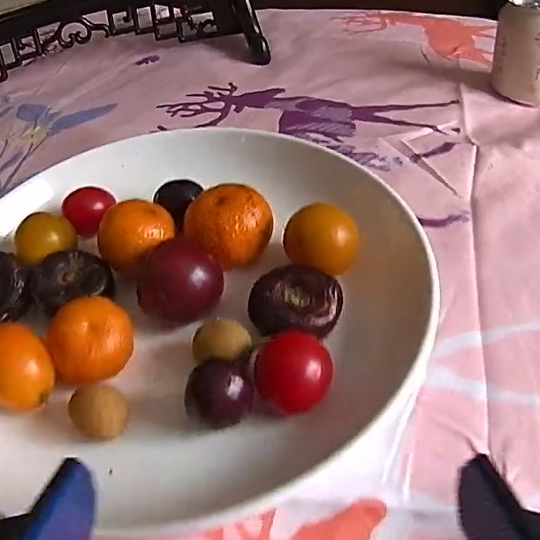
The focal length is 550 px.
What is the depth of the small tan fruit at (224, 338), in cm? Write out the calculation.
Physical size: about 2.5 cm
Endpoints: (191, 340), (252, 338)
Size in pixels = sqrt((252 - 191)^2 + (340 - 338)^2) = 61 px
Distance = focal length * physical size / size in pixels = 550 * 2.5 / 61 = 22.5 cm
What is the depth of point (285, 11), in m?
0.610
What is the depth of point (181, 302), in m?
0.236
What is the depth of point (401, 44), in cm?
51.4
